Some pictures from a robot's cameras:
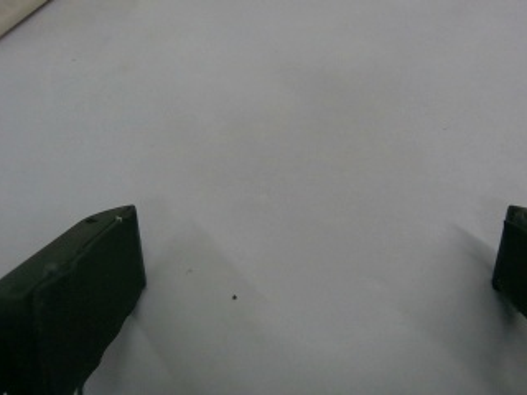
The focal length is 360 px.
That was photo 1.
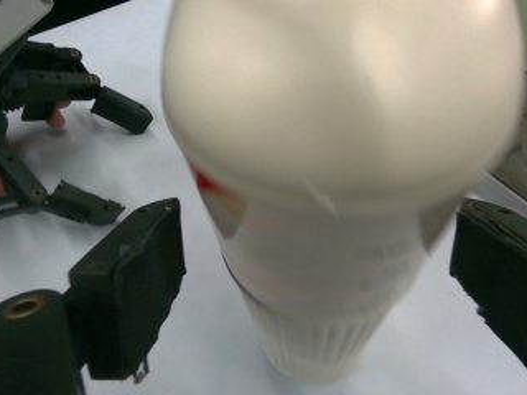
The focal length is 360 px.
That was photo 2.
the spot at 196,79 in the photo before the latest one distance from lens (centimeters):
13
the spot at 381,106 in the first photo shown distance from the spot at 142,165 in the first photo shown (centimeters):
8
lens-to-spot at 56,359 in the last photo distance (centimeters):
5
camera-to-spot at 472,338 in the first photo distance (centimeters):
9
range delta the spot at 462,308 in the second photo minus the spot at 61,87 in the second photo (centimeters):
-6
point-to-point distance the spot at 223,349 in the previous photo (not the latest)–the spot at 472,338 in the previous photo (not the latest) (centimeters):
6
